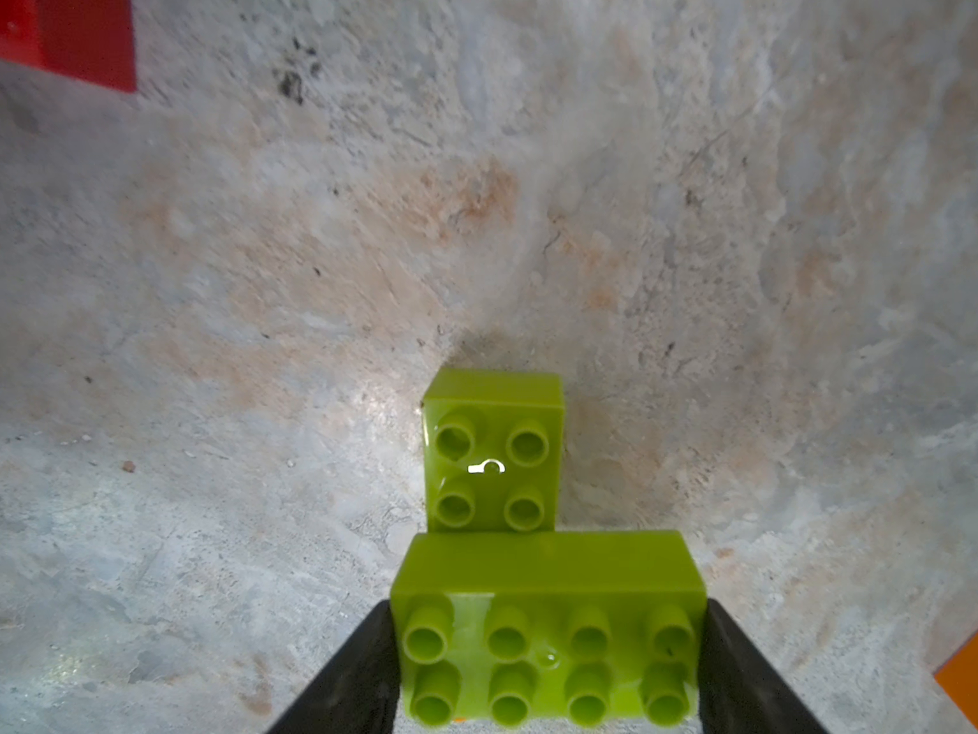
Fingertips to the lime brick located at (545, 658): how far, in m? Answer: It's 0.008 metres.
